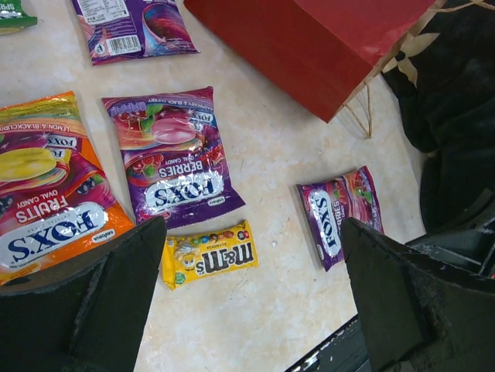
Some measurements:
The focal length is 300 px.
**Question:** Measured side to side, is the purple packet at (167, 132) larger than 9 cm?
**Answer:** Yes.

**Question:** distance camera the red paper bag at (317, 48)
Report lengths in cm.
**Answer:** 32.5 cm.

